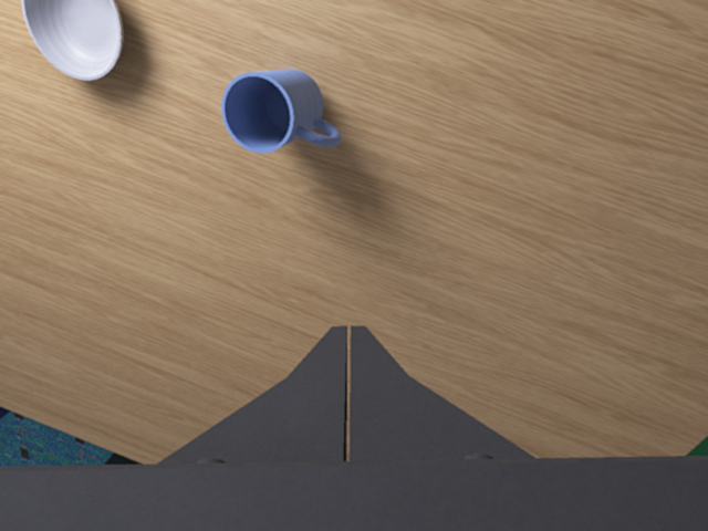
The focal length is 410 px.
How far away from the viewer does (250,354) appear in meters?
0.630

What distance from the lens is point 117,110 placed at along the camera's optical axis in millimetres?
497

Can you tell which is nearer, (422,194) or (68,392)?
(422,194)

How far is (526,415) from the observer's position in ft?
1.887

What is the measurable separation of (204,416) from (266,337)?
230 mm

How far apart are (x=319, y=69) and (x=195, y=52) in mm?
140

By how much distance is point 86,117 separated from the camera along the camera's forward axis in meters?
0.510

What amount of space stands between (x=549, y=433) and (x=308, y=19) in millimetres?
601

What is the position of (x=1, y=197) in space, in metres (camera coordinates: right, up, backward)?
(-0.505, 0.098, -0.593)

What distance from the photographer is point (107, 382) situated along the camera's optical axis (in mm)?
730

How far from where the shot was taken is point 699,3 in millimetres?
347

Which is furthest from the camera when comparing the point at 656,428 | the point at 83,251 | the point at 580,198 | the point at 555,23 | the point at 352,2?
the point at 83,251

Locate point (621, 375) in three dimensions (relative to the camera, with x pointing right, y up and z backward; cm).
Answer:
(33.4, -13.8, -51.7)

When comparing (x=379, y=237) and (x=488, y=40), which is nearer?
(x=488, y=40)

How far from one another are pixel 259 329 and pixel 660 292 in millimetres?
505

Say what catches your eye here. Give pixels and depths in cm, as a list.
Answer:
- mug [269,112]: 45.7 cm
- bowl [76,34]: 46.2 cm

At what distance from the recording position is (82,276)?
62.9 centimetres

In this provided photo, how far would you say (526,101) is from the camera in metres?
0.405
